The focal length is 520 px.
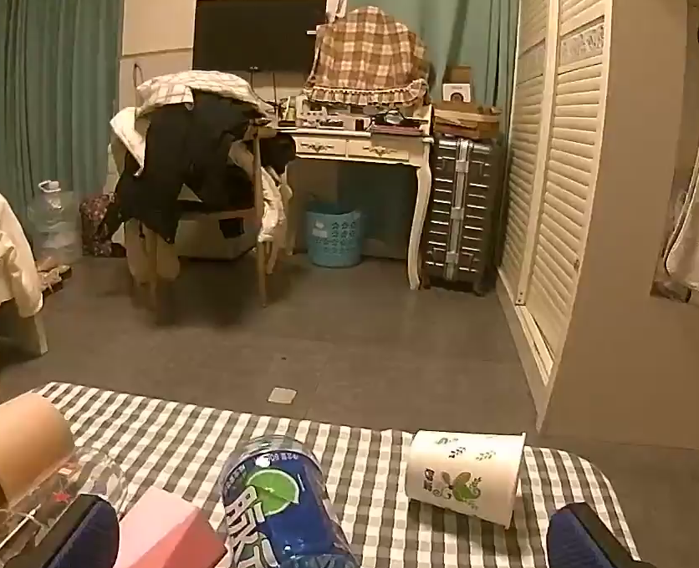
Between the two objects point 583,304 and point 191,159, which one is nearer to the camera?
point 583,304

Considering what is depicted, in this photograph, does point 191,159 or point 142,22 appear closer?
point 191,159

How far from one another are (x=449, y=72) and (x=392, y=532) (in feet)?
8.37

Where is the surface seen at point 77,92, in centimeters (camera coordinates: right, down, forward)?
(-176.9, -133.0, 291.7)

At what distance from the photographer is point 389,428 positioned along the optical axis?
1.36 metres

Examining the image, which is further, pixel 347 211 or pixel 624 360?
pixel 347 211

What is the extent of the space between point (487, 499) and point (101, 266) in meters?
2.62

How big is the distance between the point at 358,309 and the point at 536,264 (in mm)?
753

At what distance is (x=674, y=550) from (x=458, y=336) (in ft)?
3.88

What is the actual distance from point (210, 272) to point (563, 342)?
1763 mm

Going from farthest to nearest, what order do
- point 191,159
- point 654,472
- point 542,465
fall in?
1. point 191,159
2. point 654,472
3. point 542,465

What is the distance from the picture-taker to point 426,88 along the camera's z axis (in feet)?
8.16

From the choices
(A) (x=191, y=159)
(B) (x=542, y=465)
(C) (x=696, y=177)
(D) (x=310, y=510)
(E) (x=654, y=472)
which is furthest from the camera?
(A) (x=191, y=159)

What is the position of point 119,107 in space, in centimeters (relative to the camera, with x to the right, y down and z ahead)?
(-143.2, -116.0, 290.8)

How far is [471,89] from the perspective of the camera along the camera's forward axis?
2.48 meters

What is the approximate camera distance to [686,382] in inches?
47.30

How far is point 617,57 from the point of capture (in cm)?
99.8

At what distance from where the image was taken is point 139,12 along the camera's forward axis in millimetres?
2679

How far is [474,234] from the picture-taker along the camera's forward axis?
2324 mm

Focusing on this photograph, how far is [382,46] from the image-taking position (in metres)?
2.42

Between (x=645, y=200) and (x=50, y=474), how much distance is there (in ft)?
4.12

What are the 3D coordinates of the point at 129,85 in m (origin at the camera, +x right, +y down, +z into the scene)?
(-1.341, -1.273, 2.839)

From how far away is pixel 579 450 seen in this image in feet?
4.14
